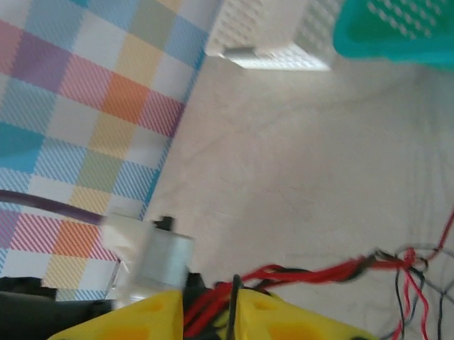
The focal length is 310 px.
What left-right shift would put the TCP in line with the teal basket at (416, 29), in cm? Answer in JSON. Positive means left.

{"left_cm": -18.3}

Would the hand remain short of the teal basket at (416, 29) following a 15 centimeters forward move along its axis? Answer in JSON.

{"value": true}

